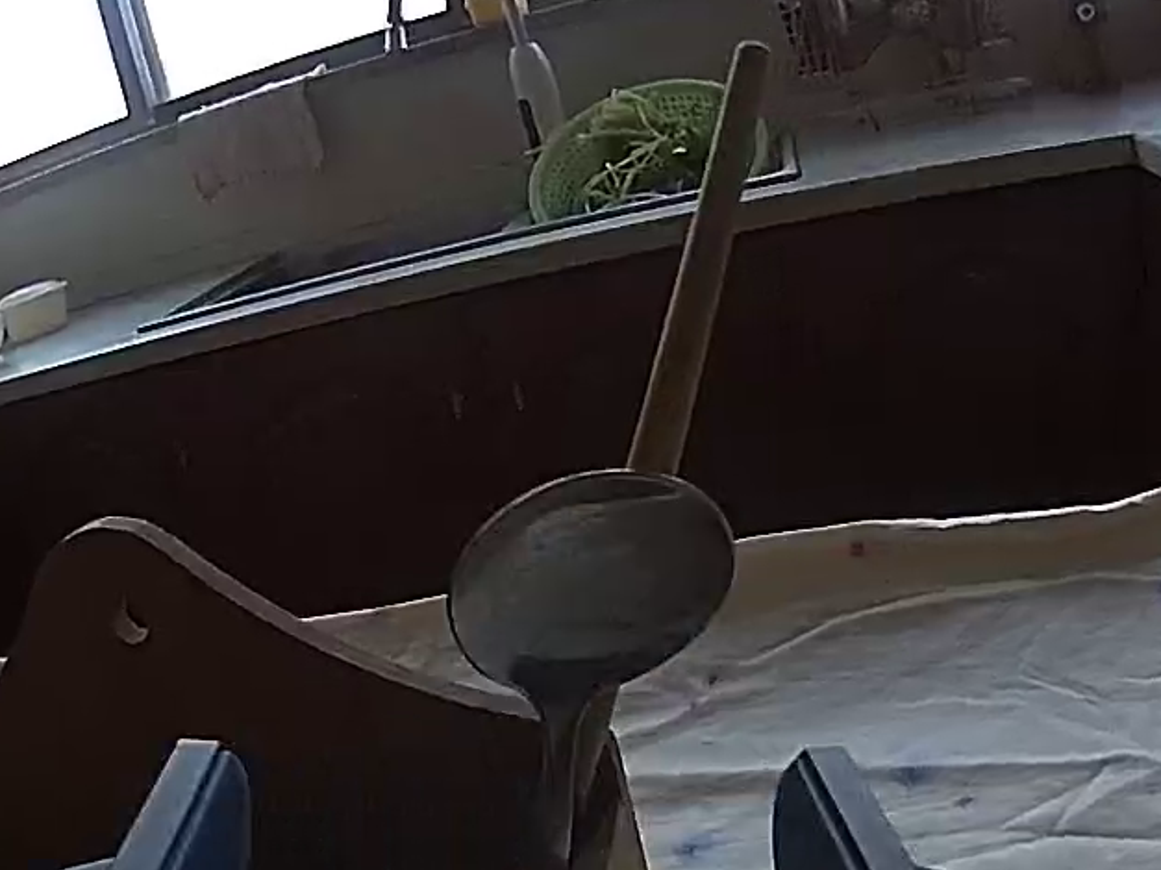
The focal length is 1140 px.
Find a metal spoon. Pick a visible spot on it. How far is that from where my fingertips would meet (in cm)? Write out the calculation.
Where the fingertips would meet: at (506, 785), depth ≈ 12.9 cm
Metal spoon: at (589, 574), depth ≈ 13.2 cm
Ahead = object depth − fingertip depth = 13.2 − 12.9 = 0.3 cm
Right of the fingertips ≈ 1.0 cm
Down from the fingertips ≈ -2.4 cm
Distance = √(ahead² + right² + down²) = √(0.3² + 1.0² + (-2.4)²) = 2.6 cm
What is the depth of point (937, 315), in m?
1.086
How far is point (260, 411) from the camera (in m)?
1.301
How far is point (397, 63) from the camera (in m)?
1.661
